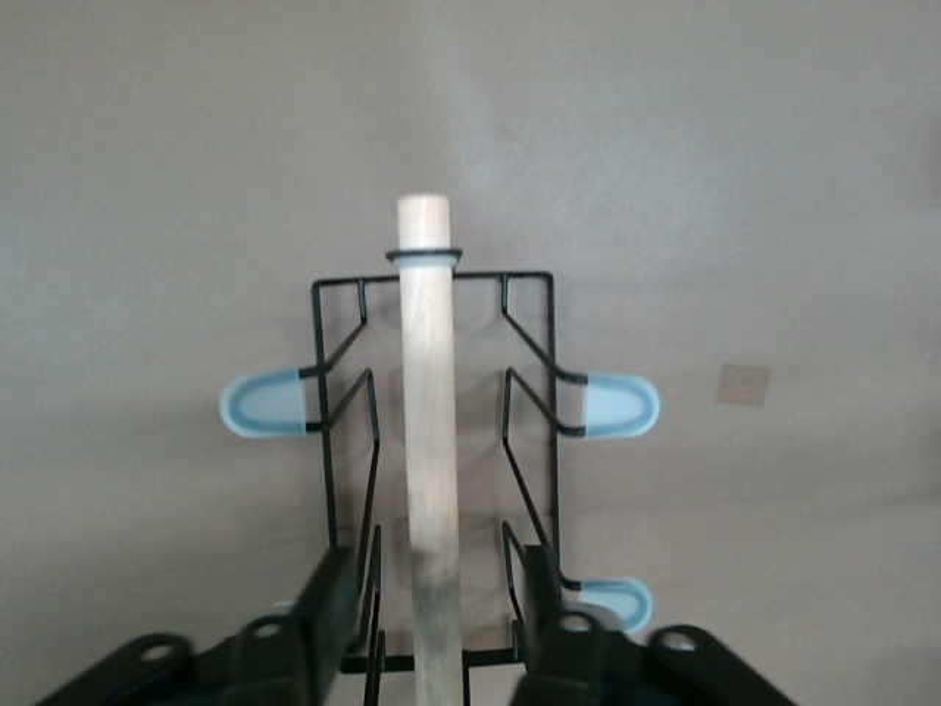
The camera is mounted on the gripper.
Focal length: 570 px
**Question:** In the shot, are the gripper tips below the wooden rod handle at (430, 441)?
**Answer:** Yes.

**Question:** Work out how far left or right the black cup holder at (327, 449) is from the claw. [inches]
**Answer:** 2.9 in to the left, approximately.

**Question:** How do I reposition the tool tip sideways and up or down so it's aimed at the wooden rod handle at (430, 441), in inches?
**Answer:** 0.1 in to the left and 1.6 in up.

